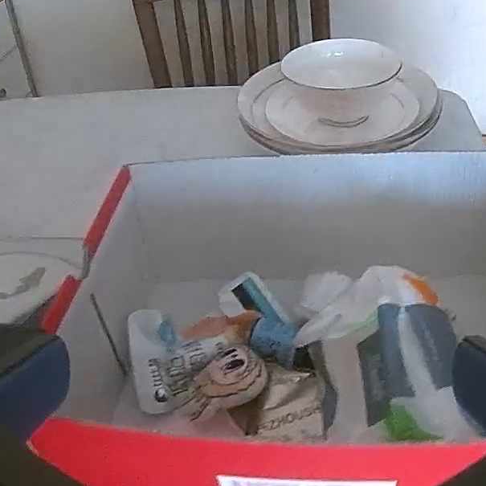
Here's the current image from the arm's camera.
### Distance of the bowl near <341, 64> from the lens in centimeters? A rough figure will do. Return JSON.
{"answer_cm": 56}

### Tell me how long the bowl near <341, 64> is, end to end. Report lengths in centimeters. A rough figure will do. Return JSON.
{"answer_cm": 11}

